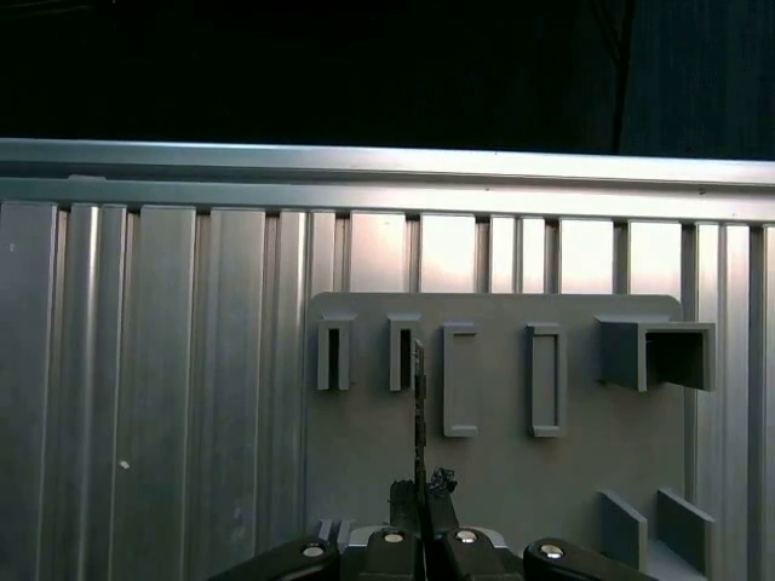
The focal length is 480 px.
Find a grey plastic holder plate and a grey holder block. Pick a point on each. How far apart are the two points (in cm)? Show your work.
Grey plastic holder plate: pixel (534, 435), depth ≈ 25.2 cm
Grey holder block: pixel (636, 366), depth ≈ 22.9 cm
Difference in the image plane ≈ 5.8 cm
Depth difference = 25.2 − 22.9 = 2.3 cm
Total distance = √(difference in the image plane² + depth difference²) = √(5.8² + 2.3²) = 6.2 cm
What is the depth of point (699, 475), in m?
0.269
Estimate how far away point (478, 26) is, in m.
1.105
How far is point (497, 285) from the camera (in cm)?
27.2
